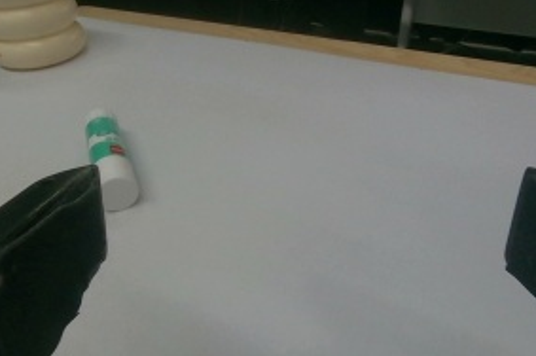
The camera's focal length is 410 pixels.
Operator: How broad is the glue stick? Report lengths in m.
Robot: about 0.020 m
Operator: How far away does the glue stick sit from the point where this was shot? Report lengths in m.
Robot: about 0.273 m
